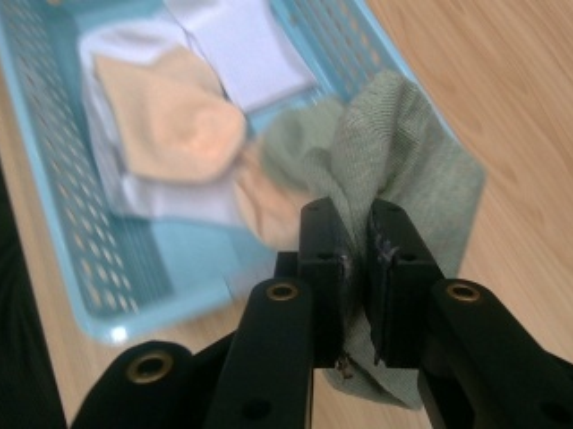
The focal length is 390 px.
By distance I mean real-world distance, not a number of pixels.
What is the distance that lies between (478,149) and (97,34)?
318 mm

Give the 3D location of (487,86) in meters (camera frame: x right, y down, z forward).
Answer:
(0.178, -0.113, 0.332)

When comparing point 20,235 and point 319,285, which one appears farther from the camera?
point 20,235

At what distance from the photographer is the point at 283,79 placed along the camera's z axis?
1.026 feet

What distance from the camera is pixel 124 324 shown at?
7.36 inches

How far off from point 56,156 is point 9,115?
0.403 feet

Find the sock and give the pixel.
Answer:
(416, 165)

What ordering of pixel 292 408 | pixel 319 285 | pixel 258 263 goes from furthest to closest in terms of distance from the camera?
1. pixel 258 263
2. pixel 319 285
3. pixel 292 408

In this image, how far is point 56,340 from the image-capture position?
0.250 m

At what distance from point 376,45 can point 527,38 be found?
21.2cm

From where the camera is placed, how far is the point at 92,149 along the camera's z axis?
286 mm

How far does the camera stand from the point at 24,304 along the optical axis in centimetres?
29.0

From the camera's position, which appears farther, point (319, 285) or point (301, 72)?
point (301, 72)

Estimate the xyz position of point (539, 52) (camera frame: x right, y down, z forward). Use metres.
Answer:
(0.238, -0.152, 0.348)

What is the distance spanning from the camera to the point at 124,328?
187 mm

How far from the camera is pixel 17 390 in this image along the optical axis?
0.879 ft

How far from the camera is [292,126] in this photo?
0.268m

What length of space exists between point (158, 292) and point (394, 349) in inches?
8.23
